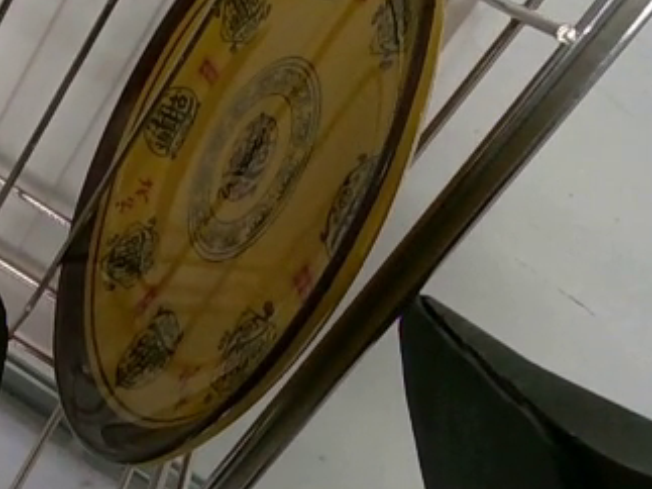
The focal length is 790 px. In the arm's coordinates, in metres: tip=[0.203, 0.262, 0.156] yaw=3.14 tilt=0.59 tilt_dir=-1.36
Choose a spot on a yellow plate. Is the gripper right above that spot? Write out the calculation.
Yellow plate: at (227, 239)
Where the gripper would land: (233, 238)
Error right in the image ≈ -0.002 m
Error up in the image ≈ -0.002 m
Image right, in the arm's axes = (cos(yaw), sin(yaw)) = (cos(3.14), sin(3.14)) = (-1.000, 0.002)
Image up, in the arm's axes = (-sin(yaw), cos(yaw)) = (-0.002, -1.000)
Move = error right × image right + error up × image up = -0.002 × (-1.000, 0.002) + (-0.002) × (-0.002, -1.000) = (0.002, 0.002) m
Target = tip + move = (0.203, 0.262) + (0.002, 0.002) = (0.205, 0.264) m
Length of the move = √(0.002² + 0.002²) = 0.003 m
Lined up (within 0.02 m)? 0.003 < 0.02, so yes
